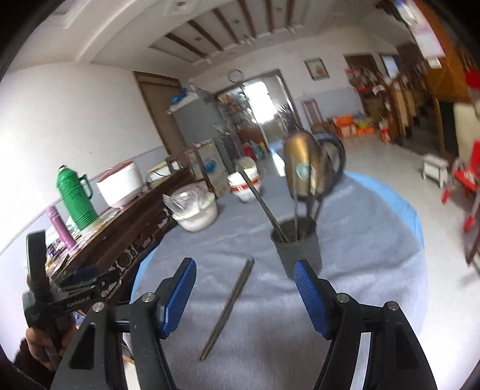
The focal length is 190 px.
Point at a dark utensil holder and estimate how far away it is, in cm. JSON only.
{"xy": [305, 248], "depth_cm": 26.4}
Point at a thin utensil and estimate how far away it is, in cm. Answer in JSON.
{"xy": [245, 272], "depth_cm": 39.0}
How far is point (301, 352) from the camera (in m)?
0.195
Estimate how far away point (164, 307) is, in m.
0.071
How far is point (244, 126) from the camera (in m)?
4.331
